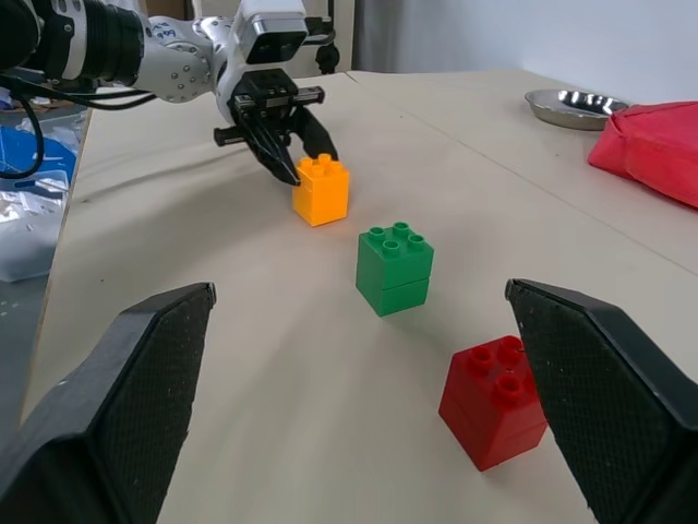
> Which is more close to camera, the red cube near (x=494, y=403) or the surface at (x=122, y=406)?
the surface at (x=122, y=406)
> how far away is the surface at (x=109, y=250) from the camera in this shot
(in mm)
295 millimeters
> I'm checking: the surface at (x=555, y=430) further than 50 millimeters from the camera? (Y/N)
Y
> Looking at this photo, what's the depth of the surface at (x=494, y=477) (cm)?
17.7 centimeters
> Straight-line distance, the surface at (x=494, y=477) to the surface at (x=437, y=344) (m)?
0.078 meters
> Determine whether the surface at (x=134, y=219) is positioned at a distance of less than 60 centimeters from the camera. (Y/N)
Y
